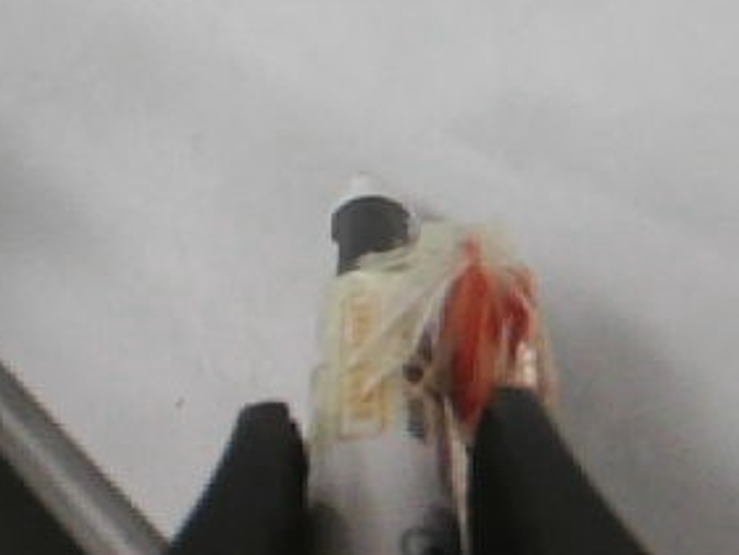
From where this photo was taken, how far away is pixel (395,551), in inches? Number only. 4.1
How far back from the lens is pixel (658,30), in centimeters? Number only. 21.3
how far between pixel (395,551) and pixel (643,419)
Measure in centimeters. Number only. 13.7
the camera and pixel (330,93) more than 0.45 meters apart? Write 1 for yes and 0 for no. 0
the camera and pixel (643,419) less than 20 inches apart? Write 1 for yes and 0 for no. 1
